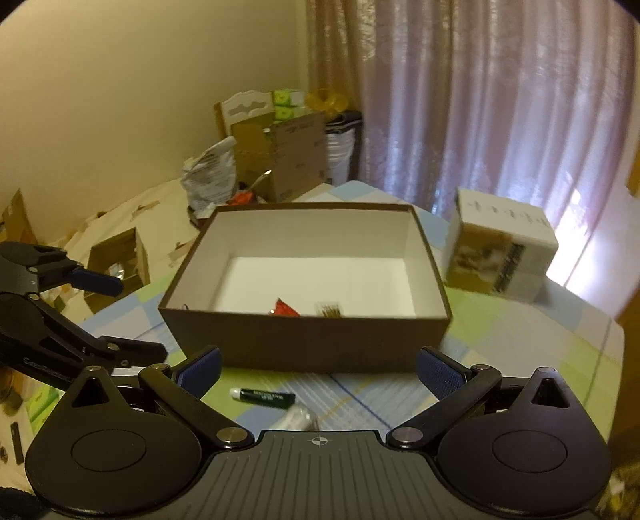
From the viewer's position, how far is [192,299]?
0.40 m

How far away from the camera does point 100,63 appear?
2.985 feet

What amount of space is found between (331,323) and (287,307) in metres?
0.14

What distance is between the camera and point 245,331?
0.32 metres

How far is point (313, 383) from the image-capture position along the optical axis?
36.2 centimetres

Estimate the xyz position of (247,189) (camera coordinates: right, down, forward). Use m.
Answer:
(-0.299, -0.390, 1.273)

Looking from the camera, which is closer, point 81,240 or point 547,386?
point 547,386

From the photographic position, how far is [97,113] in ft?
3.50

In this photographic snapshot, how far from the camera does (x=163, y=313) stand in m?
0.32

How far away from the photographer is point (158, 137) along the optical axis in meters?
1.38

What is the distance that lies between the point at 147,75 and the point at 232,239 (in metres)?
1.37

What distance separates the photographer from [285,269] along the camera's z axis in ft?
1.73

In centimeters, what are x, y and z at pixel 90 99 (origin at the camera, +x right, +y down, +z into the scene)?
(-114.3, -90.8, 99.1)

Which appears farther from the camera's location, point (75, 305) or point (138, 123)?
point (138, 123)

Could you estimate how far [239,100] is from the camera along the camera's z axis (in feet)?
4.31

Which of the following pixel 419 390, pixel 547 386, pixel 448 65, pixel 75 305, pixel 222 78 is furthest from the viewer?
pixel 222 78

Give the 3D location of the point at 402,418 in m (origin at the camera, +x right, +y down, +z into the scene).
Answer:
(0.106, 0.170, 0.315)

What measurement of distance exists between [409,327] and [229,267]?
1.165 feet

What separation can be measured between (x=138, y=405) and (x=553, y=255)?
522mm

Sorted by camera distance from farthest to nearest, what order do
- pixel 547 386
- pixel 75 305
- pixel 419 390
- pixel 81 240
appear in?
1. pixel 81 240
2. pixel 75 305
3. pixel 419 390
4. pixel 547 386

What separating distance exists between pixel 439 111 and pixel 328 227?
1130 millimetres

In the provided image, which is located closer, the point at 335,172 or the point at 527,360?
the point at 527,360

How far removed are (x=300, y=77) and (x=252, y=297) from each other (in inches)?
73.61
